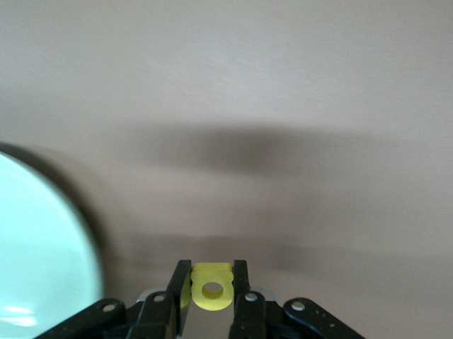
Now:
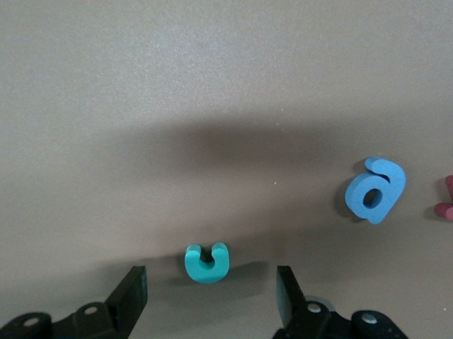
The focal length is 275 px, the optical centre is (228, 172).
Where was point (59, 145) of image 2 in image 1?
[377, 300]
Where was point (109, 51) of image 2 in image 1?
[444, 262]
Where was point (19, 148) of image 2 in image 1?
[351, 294]
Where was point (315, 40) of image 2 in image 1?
out of view
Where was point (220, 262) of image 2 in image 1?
out of view
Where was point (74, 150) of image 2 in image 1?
[385, 306]
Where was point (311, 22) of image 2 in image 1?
out of view
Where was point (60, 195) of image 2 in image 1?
[359, 327]
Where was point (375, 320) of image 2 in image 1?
on the gripper
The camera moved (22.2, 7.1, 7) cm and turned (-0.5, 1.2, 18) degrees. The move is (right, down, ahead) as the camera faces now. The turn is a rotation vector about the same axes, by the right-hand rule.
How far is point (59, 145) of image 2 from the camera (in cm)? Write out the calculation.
Same point in image 1: (377, 300)
Lens distortion: small
Corrected for the turn = (377, 300) rotated by (0.5, -1.2, -18) degrees = (400, 245)
Shift in x = 400 - 59 = 341 px
Pixels from centre = 400 - 228 = 172 px
Depth = (focal length * move right - pixels from centre * move ahead) / shift = (275 * 22.2 - 172 * 7) / 341 = (6105 - 1204) / 341 = 4901 / 341 = 14.4 cm
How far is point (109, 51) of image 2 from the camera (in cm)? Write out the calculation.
Same point in image 1: (444, 262)
Lens distortion: small
Corrected for the turn = (444, 262) rotated by (0.5, -1.2, -18) degrees = (451, 189)
Shift in x = 451 - 109 = 342 px
Pixels from centre = 451 - 228 = 223 px
Depth = (focal length * move right - pixels from centre * move ahead) / shift = (275 * 22.2 - 223 * 7) / 342 = (6105 - 1561) / 342 = 4544 / 342 = 13.3 cm
